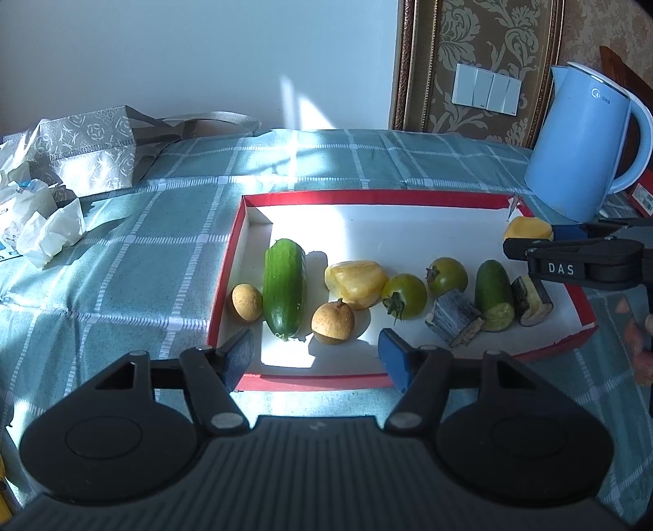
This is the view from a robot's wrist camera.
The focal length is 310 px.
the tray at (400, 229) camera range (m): 0.30
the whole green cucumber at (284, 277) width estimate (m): 0.03
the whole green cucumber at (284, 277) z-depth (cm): 22
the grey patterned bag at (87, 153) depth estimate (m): 0.33
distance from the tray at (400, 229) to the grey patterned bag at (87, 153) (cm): 43
